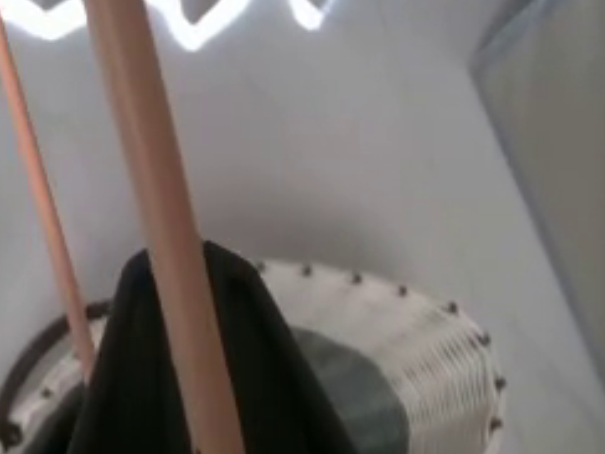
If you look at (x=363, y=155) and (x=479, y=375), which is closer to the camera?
(x=479, y=375)

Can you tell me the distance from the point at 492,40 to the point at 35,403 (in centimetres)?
96.4

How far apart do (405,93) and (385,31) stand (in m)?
0.104

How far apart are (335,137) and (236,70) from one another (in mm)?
178

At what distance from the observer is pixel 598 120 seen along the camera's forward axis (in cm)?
115.2

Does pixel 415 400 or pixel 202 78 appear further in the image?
pixel 202 78

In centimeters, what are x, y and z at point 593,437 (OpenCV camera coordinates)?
(38.2, 28.8, 117.5)

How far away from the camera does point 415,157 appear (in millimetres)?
1261

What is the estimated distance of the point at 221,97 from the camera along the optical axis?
47.72 inches

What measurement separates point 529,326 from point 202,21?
25.41 inches

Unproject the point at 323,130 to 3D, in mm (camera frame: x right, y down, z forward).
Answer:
(23, -141, 1235)

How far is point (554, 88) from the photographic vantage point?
120.8cm

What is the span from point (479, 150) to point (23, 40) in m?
0.694

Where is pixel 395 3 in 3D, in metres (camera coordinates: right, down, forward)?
(0.131, -0.340, 1.322)

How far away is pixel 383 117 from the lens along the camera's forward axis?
1265mm

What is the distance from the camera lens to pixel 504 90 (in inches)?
50.50

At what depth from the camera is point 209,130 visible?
1192 mm

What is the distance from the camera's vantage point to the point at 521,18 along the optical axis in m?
1.245

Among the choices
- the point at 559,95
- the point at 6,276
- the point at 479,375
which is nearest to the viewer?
the point at 479,375

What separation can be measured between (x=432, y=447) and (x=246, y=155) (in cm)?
57.8

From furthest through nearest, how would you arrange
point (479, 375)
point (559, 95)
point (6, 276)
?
point (559, 95)
point (6, 276)
point (479, 375)

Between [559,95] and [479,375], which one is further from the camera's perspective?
[559,95]

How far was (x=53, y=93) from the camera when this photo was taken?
1140 millimetres
